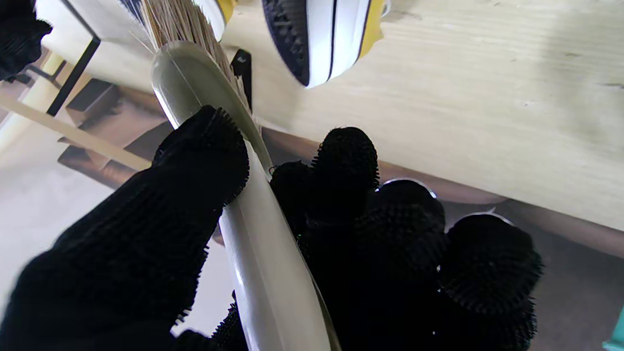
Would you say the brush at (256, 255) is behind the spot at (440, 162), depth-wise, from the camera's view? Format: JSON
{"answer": false}
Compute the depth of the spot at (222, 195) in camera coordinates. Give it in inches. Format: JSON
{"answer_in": 3.1}
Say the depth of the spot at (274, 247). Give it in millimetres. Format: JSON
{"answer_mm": 85}
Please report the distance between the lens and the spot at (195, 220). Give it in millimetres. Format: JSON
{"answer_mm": 69}
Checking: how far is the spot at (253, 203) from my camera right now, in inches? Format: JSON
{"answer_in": 3.6}
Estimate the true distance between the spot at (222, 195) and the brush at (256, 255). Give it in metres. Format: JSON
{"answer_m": 0.019}
